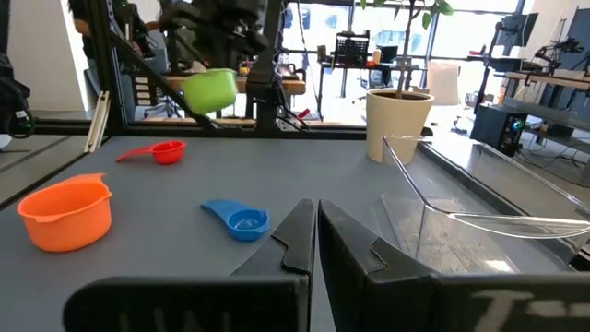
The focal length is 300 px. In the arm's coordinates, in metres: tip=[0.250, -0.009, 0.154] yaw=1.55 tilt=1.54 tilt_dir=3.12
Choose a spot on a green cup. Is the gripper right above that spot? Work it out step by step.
Green cup: pixel (209, 81)
Spot straight below the gripper: below the image
Offset right in the image ≈ -0.119 m
Offset up in the image ≈ 0.303 m
Image right, in the arm's axes = (cos(yaw), sin(yaw)) = (cos(1.55), sin(1.55)) = (0.021, 1.000)
Image up, in the arm's axes = (-sin(yaw), cos(yaw)) = (-1.000, 0.021)
Move = offset right · image right + offset up · image up = -0.119 · (0.021, 1.000) + 0.303 · (-1.000, 0.021) = (-0.305, -0.113) m
Target = tip + move = (0.250, -0.009) + (-0.305, -0.113) = (-0.055, -0.122) m
Distance to move = √((-0.305)² + (-0.113)²) = 0.325 m
Lined up (within 0.02 m)? 0.325 ≥ 0.02, so no
